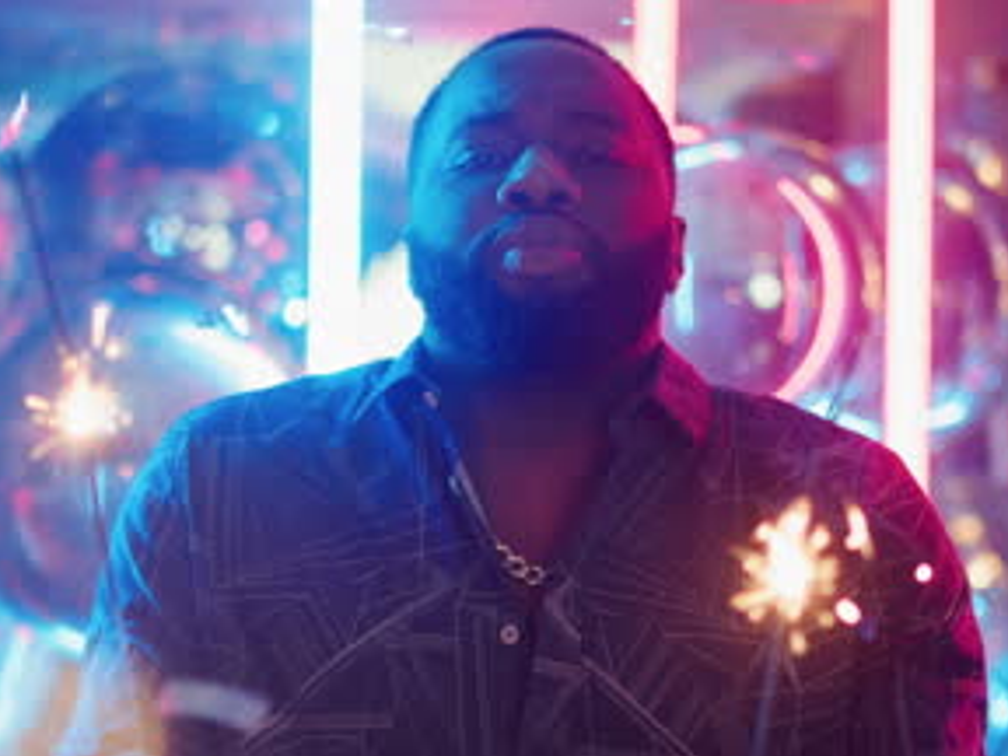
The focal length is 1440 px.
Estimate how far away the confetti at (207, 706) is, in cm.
118.3
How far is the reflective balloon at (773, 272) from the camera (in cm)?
181.9
